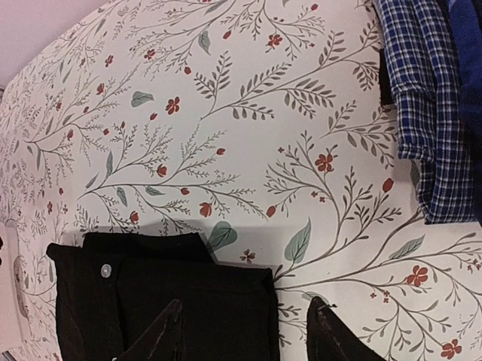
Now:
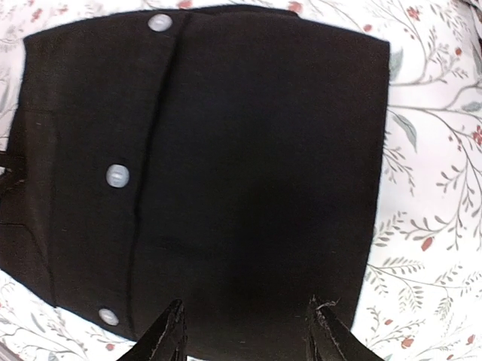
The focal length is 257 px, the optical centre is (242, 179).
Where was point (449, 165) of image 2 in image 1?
[372, 319]
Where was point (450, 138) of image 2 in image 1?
[373, 295]
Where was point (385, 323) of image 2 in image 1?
out of view
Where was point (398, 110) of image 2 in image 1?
[307, 287]
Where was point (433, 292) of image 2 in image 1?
out of view
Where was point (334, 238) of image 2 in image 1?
out of view
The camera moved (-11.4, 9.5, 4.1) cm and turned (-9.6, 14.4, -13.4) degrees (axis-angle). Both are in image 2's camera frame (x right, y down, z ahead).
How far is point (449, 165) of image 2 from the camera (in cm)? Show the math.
Same point in image 1: (372, 319)
Lens distortion: too large to triangulate
Estimated depth ≈ 13.7 cm
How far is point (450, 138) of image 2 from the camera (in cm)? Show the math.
Same point in image 1: (373, 295)
Lens distortion: too large to triangulate
Estimated depth ≈ 13.7 cm
